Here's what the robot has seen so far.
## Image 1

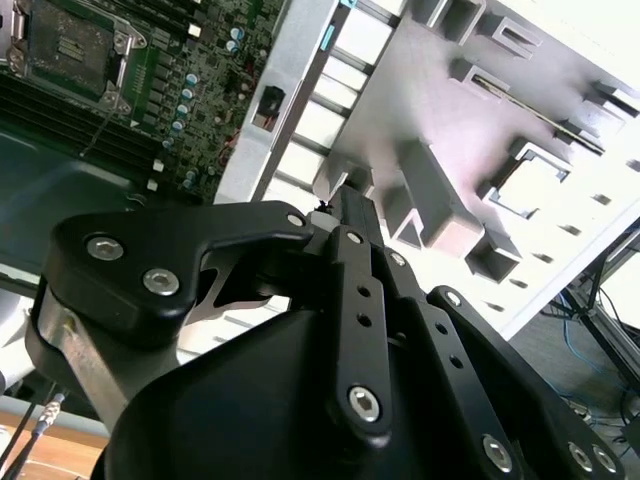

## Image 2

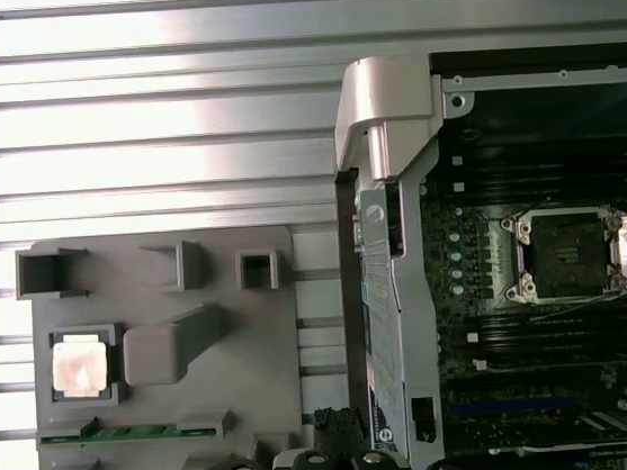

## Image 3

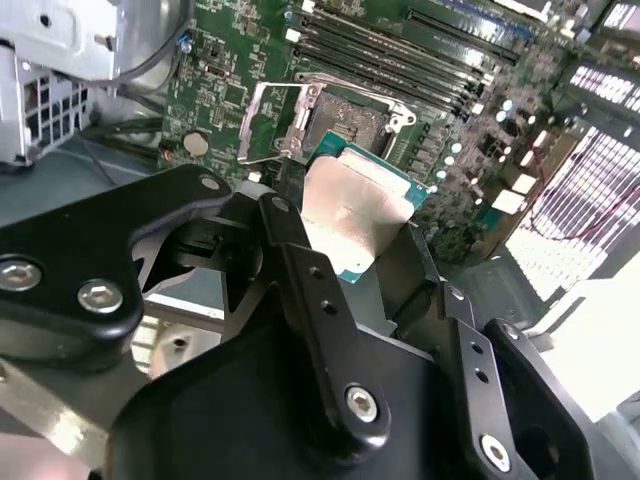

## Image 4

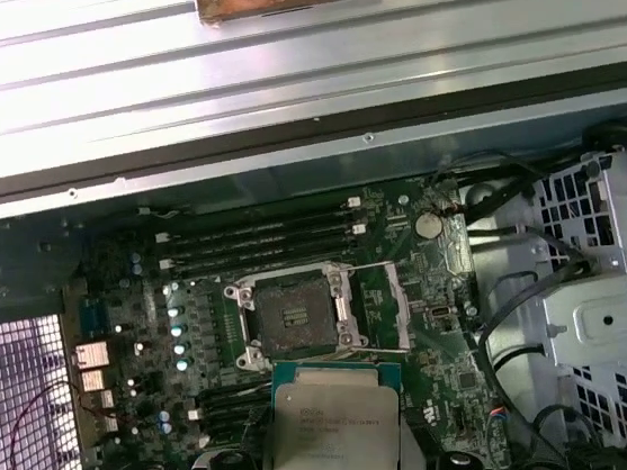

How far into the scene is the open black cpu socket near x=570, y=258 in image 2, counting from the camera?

Approx. 352 millimeters

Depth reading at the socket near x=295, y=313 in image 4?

Approx. 344 millimeters

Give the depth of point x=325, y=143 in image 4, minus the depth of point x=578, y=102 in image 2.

-44 millimeters

